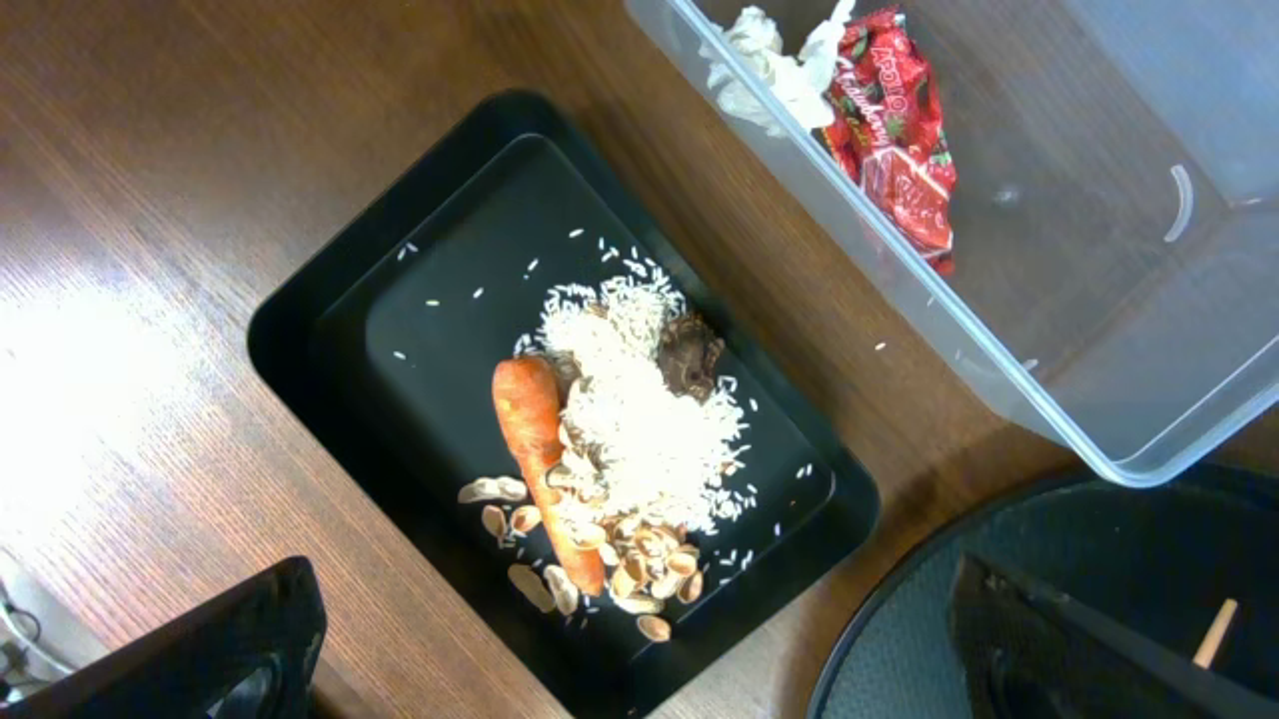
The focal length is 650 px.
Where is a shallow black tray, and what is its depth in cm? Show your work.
Position in the image: (374, 360)
Edge pixels: (374, 204), (756, 626)
Span in the image = sqrt((756 - 374)**2 + (626 - 204)**2) = 569 px
Actual span ~ 28.2 cm
Distance from the camera = focal length * actual span / span in the image = 650 * 28.2 / 569 = 32.2 cm
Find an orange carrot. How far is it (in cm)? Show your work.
Position in the image: (526, 396)
Edge pixels: (516, 358), (574, 584)
Span in the image = sqrt((574 - 516)**2 + (584 - 358)**2) = 233 px
Actual span ~ 12.0 cm
Distance from the camera = focal length * actual span / span in the image = 650 * 12.0 / 233 = 33.5 cm
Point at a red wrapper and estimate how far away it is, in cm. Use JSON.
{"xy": [886, 138], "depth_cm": 31.6}
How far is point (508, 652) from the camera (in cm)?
35.1
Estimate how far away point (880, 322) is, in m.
0.336
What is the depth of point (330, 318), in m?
0.335
